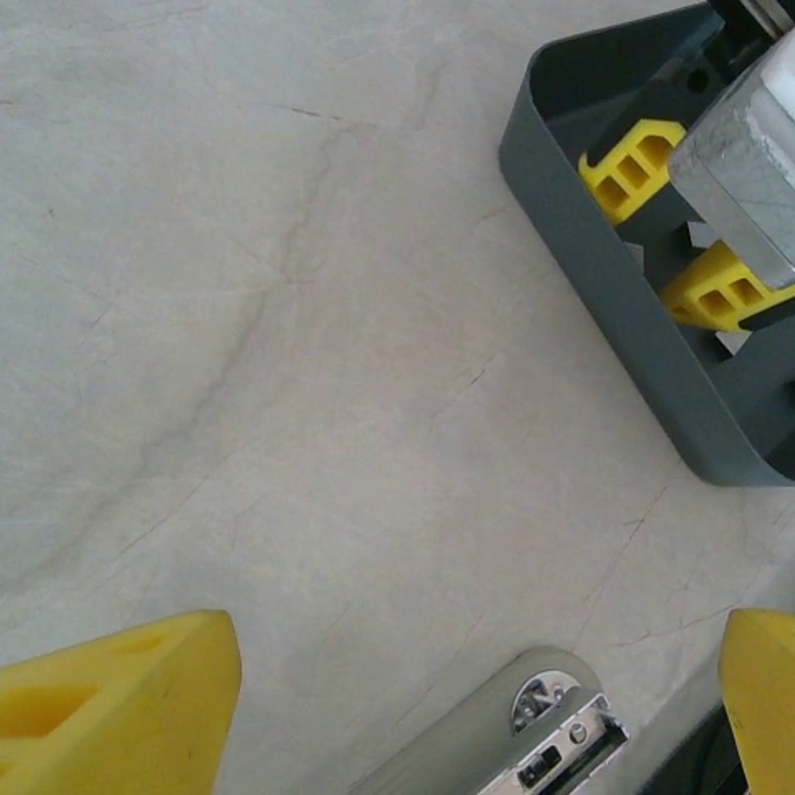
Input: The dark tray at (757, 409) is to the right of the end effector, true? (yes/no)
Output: yes
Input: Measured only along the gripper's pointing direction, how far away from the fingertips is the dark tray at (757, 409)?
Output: 7in
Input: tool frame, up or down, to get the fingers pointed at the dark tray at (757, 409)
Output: down
